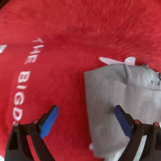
Query: Camera distance of the red blanket at (60, 37), in mm? Don't use digits.
Result: One hundred thirty-seven millimetres
Query: Estimate the real-world distance between the red blanket at (60, 37) and the spot at (122, 116). Answer in mm. Don't use digits.
Result: One hundred seventy-five millimetres
Query: Which of the two, the spot at (122, 116) or the spot at (118, 71), is further from the camera?
Result: The spot at (118, 71)
Query: Between the spot at (117, 130) and the spot at (125, 102), how much farther out is the latter, in mm? Don't use digits.
Result: Twenty-two millimetres
Query: What's the length of the vector from the spot at (78, 43) to the spot at (117, 130), in mm? Don't use digits.
Result: One hundred seventy-seven millimetres
